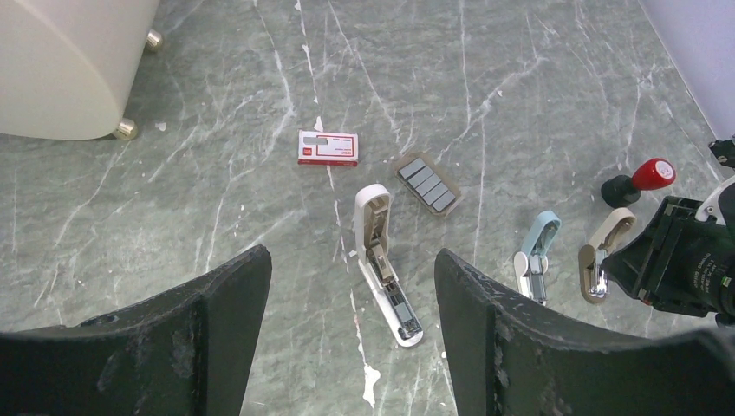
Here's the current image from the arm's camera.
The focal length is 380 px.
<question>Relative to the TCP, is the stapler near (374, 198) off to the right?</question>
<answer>yes</answer>
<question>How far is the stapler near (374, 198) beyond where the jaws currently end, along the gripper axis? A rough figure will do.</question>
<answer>5 inches</answer>
